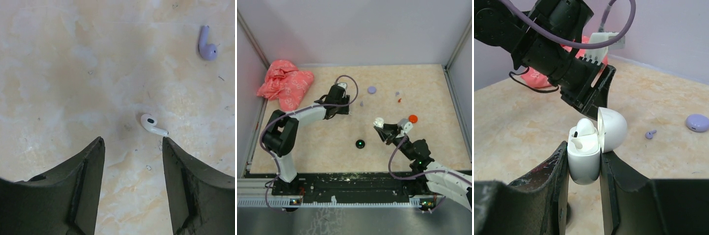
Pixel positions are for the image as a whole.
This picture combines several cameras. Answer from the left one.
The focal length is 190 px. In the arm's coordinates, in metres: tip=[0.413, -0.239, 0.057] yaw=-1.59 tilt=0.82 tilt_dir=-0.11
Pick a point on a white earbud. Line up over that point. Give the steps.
White earbud: pixel (152, 124)
Going straight down, the gripper lands at: (130, 135)
Error right in the image: about 0.022 m
Error up in the image: about 0.011 m
Image right, in the arm's axes = (cos(yaw), sin(yaw)) = (cos(-1.59), sin(-1.59)) = (-0.019, -1.000)
Image up, in the arm's axes = (-sin(yaw), cos(yaw)) = (1.000, -0.019)
Move = error right * image right + error up * image up = 0.022 * (-0.019, -1.000) + 0.011 * (1.000, -0.019) = (0.011, -0.022) m
New position = tip + move = (0.413, -0.239) + (0.011, -0.022) = (0.424, -0.261) m
Length of the move = sqrt(0.011^2 + (-0.022)^2) = 0.025 m
Lined up to begin with (within 0.02 m)? 0.025 >= 0.02, so no
